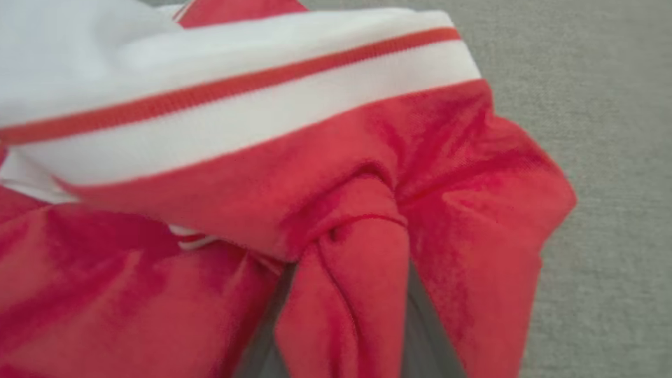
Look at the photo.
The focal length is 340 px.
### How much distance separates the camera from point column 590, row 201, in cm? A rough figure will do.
About 12 centimetres

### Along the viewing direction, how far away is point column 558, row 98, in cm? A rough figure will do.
About 15 centimetres

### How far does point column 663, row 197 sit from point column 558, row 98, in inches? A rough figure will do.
About 2 inches

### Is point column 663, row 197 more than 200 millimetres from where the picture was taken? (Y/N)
N

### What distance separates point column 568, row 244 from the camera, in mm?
About 116 millimetres

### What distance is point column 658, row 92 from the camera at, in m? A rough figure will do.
About 0.15 metres

